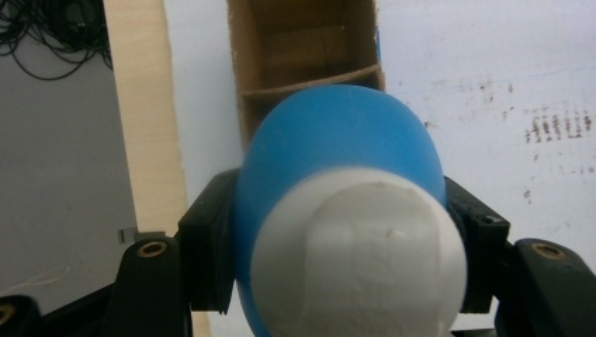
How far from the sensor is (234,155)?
38.4 cm

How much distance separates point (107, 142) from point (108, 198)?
21.2 cm

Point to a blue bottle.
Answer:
(338, 156)

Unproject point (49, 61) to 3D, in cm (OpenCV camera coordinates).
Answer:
(-92.4, -40.1, 112.5)

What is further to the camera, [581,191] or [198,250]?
[581,191]

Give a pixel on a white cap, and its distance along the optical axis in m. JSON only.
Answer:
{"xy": [359, 259], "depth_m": 0.056}

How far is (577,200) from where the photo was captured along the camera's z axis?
0.354 meters

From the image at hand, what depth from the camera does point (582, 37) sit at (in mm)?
341

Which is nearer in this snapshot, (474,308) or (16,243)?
(474,308)

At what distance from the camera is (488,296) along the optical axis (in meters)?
0.079

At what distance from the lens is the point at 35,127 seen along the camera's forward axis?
1.153m

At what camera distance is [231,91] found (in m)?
0.380

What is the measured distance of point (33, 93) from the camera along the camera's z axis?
114.4 cm

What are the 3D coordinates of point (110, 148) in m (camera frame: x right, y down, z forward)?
(-0.701, -0.077, 1.131)

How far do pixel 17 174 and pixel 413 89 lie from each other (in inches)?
57.91

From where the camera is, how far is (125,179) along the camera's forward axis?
44.58 inches

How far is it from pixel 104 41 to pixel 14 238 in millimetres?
848

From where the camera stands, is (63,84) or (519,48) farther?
(63,84)

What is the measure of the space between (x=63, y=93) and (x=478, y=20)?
4.409ft
